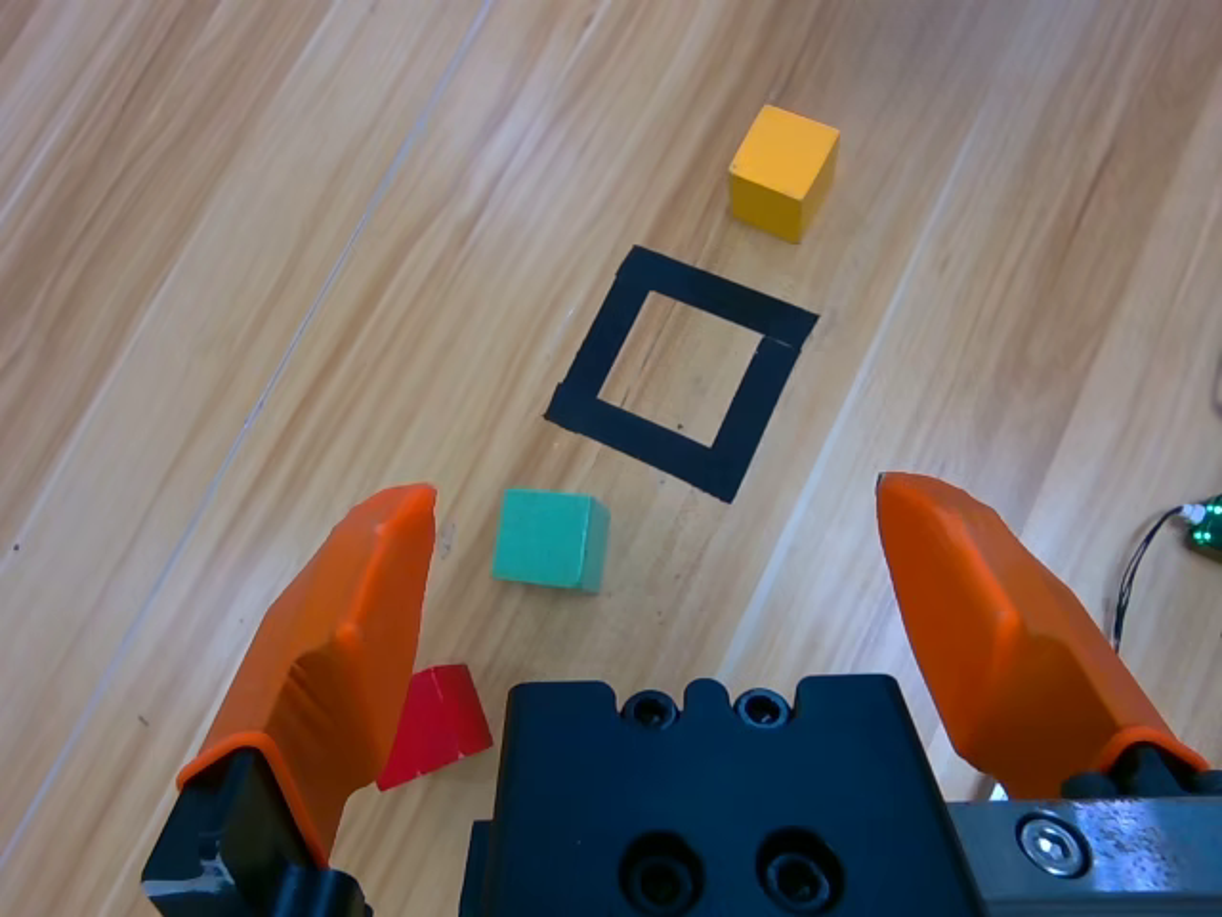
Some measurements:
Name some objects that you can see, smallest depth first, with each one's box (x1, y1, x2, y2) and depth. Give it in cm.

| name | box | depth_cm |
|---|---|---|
| green circuit board | [1188, 495, 1222, 560] | 29.8 |
| red cube | [376, 665, 493, 791] | 31.1 |
| teal cube | [493, 489, 609, 592] | 32.1 |
| yellow cube | [729, 105, 840, 243] | 33.7 |

